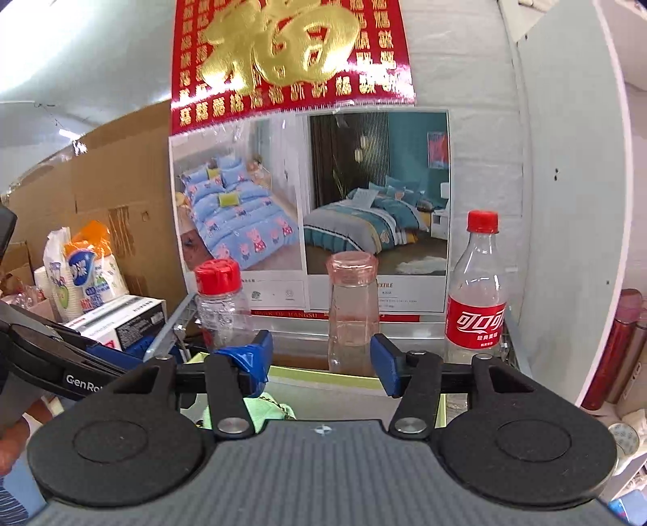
Q1. Depth of the pink bottle @ <353, 312> from the viewer? Roughly is fine.
A1. Looking through the camera, the pink bottle @ <353, 312> is about 30 centimeters away.

Q2. Point <485, 33> is how far from the camera? Roughly is fine.
A2. The camera is separated from point <485, 33> by 28 centimeters.

Q3. From the camera's point of view, is point <577, 272> more than 10 centimeters away? Reply YES or NO.
A3. YES.

